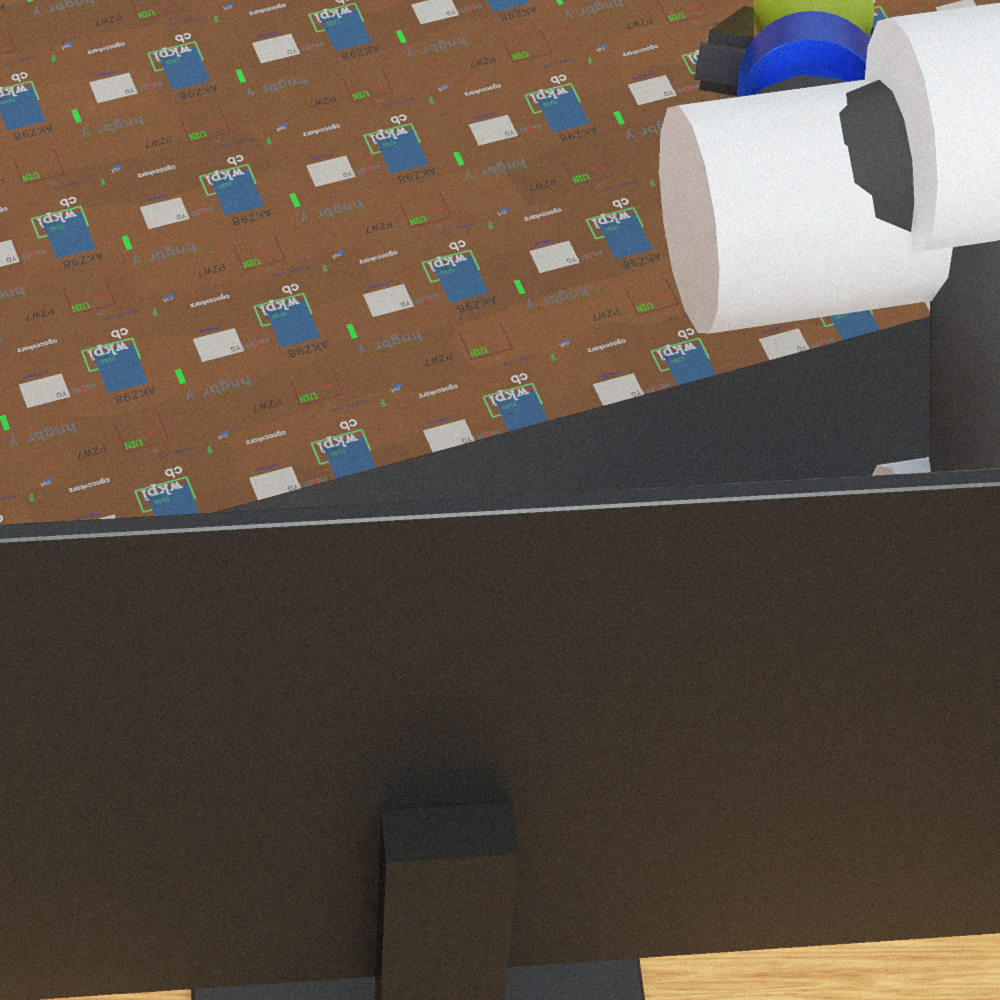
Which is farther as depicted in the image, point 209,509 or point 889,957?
point 209,509

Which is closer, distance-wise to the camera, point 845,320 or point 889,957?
point 889,957

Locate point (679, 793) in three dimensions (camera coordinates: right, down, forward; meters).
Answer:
(0.075, 0.123, 1.503)

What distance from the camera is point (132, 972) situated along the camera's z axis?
1584 millimetres

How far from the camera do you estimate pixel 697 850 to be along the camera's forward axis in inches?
60.82

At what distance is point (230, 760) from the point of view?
4.740 ft

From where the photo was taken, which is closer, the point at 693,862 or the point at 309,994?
the point at 693,862

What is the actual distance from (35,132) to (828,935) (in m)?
1.783

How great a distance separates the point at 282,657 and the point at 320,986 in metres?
0.395

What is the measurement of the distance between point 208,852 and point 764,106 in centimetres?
43.4

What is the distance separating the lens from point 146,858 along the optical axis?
4.930 ft

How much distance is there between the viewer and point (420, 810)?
1488mm

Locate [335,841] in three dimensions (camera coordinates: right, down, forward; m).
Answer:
(-0.069, 0.144, 1.507)

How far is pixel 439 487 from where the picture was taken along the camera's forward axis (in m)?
1.927

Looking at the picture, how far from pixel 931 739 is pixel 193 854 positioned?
31.2 cm

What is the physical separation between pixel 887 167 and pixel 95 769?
0.463 metres

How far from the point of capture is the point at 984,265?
1.637 m

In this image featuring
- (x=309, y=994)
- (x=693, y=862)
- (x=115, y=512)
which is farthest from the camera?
(x=115, y=512)

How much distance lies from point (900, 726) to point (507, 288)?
1.702 m

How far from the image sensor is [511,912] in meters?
1.518

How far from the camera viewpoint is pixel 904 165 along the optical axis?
1619 millimetres

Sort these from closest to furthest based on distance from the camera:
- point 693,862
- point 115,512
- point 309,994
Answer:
point 693,862 → point 309,994 → point 115,512

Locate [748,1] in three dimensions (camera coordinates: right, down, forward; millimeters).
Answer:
(233, -468, 3360)
